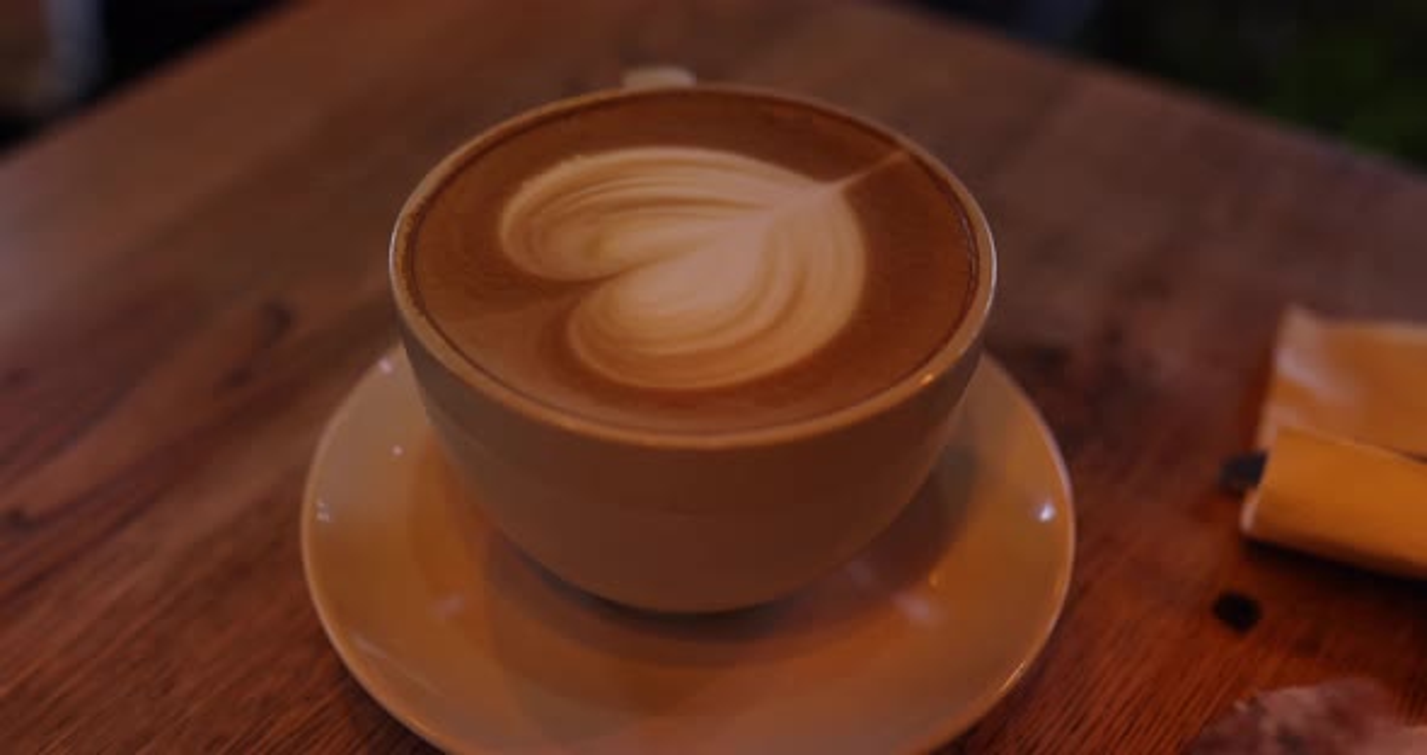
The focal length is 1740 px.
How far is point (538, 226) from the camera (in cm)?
34.1
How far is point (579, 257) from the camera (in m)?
0.337
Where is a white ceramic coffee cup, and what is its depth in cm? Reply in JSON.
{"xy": [683, 477], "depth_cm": 28.9}
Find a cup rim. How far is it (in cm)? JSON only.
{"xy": [654, 436], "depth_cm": 28.7}
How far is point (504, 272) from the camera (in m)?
0.328
